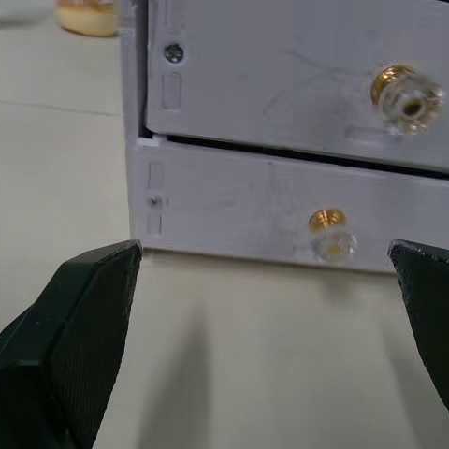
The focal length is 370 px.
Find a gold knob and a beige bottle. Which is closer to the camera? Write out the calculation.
Gold knob: at (408, 98), depth ≈ 11.0 cm
Beige bottle: at (90, 18), depth ≈ 42.0 cm
Comparison: 11.0 < 42.0
Closer: gold knob
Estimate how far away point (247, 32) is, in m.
0.112
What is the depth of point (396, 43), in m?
0.112
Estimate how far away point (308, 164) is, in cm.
14.0
